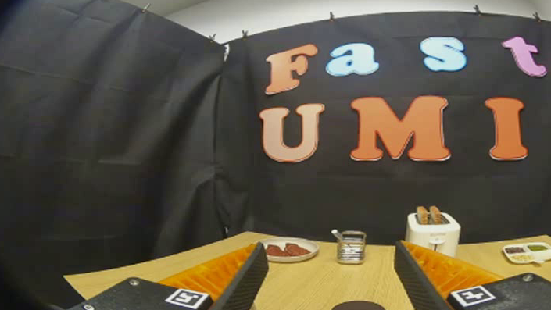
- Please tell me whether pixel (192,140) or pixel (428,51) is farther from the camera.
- pixel (192,140)
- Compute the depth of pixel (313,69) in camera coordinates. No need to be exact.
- 103 centimeters
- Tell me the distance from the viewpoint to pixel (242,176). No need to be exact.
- 112 centimeters
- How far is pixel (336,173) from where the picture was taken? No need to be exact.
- 87 centimeters
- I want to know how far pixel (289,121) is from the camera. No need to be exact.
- 103 centimeters
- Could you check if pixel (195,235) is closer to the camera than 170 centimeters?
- yes
